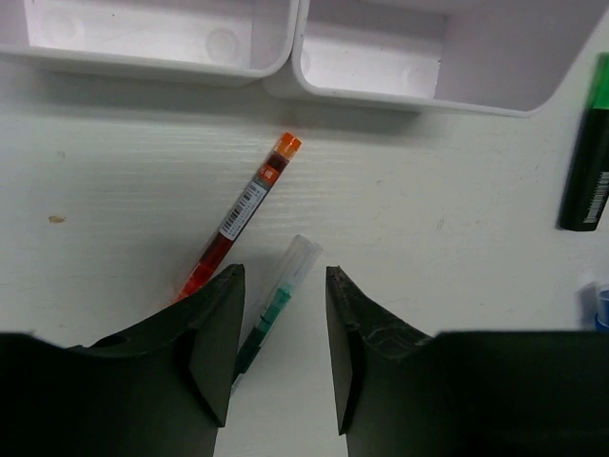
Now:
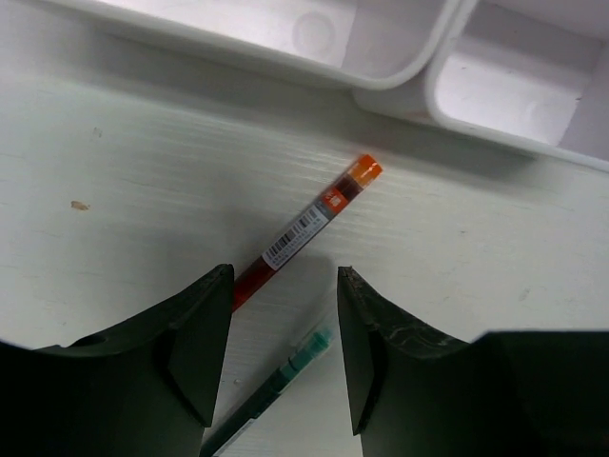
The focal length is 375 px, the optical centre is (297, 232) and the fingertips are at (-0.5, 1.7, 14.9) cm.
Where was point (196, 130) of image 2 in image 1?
[143, 138]
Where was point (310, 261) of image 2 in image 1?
[260, 228]
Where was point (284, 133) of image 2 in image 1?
[217, 128]
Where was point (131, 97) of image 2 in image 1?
[84, 120]
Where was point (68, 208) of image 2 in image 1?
[47, 224]
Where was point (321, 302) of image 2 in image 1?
[278, 262]
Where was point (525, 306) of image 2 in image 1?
[443, 233]
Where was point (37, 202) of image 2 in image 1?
[19, 223]
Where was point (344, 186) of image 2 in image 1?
[274, 161]
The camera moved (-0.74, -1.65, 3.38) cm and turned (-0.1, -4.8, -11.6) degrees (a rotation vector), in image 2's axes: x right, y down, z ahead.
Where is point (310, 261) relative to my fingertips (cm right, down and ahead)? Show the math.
Same point in image 1: (260, 228)
Lens distortion: small
Without the rotation = (260, 228) rotated by (0.1, 4.8, 11.6) degrees = (293, 223)
Parallax in y = 223 - 261 = -38 px
Pixels from centre = 223 - 232 = -9 px
Depth = (focal length * move down - pixels from centre * move ahead) / parallax = (375 * (-1.65) - (-9) * 3.38) / (-38) = (-618.75 - (-30.42)) / (-38) = -588.33 / (-38) = 15.5 cm
Right of the camera = (x - centre x) * depth / focal length = (310 - 297) * 15.5 / 375 = 0.5 cm
Down from the camera = (y - centre y) * depth / focal length = (261 - 232) * 15.5 / 375 = 1.2 cm
Offset = (right, down, depth) - fingertips = (0.5, 1.2, 15.5) - (-0.5, 1.7, 14.9) = (1.0, -0.5, 0.6) cm
Would closing now pinch that exact spot? maybe
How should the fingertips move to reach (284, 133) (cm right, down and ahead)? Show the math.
Same point in image 1: (217, 128)
Lens distortion: small, but the parallax is too slight for a reliable depth
Depth by eye: about 14.2 cm
Right of the camera = (x - centre x) * depth / focal length = (284 - 297) * 14.2 / 375 = -0.5 cm
Down from the camera = (y - centre y) * depth / focal length = (133 - 232) * 14.2 / 375 = -3.7 cm
Offset = (right, down, depth) - fingertips = (-0.5, -3.7, 14.2) - (-0.5, 1.7, 14.9) = (0.0, -5.4, -0.7) cm
Would closing now pinch that exact spot? no
